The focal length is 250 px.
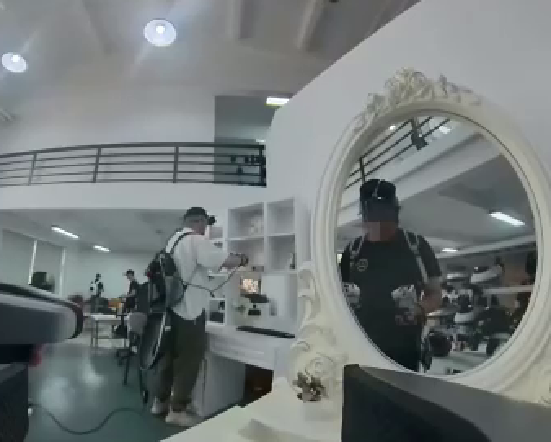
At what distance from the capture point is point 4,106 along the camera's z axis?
2811 millimetres

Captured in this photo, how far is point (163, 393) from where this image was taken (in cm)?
150.4

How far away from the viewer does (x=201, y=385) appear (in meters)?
1.727

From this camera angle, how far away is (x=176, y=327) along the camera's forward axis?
157.5 centimetres

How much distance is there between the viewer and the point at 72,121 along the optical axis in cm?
341.1

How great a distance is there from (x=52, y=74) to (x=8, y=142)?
1.693m

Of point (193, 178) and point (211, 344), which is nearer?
point (211, 344)

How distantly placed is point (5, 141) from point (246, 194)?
5040 millimetres

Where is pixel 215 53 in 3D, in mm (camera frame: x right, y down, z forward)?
(-898, -3211, 4174)

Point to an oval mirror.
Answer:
(445, 256)

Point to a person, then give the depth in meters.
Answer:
(181, 312), 1.600 meters

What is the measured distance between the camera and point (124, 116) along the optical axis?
12.325 feet

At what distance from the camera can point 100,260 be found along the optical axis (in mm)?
4394

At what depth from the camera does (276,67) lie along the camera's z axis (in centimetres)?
463.7

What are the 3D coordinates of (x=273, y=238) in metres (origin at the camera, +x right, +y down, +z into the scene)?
(-0.017, 0.152, 2.153)

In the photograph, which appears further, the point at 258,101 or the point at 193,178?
the point at 258,101

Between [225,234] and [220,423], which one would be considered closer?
[220,423]

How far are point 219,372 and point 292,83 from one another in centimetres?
495.4

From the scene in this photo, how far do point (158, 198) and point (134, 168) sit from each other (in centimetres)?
72.0
